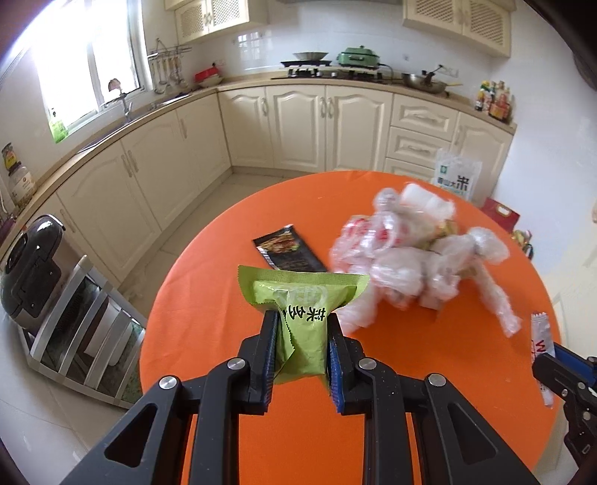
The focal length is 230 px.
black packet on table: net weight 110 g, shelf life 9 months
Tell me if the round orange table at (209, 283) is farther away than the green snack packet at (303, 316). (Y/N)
Y
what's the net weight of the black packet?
The black packet's net weight is 110 g.
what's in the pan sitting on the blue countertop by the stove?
The countertop isn't blue, it's a tan or beige colour, and I can't see what's in the pan.
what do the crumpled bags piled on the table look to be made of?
They look like thin, see-through plastic.
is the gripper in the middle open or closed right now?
It's closed on a packet held between its jaws.
